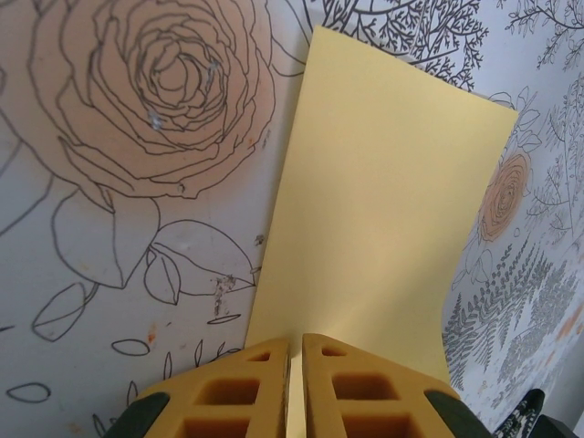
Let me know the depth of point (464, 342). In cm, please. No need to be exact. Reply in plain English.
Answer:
Point (464, 342) lies at roughly 19 centimetres from the camera.
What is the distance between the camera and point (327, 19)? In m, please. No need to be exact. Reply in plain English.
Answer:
The z-distance from the camera to point (327, 19) is 0.07 metres.
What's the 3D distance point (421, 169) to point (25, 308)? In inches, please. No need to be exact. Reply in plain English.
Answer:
Measured point to point, point (421, 169) and point (25, 308) are 4 inches apart.
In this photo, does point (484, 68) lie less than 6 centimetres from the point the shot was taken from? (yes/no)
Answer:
no
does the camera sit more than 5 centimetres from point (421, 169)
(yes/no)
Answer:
yes
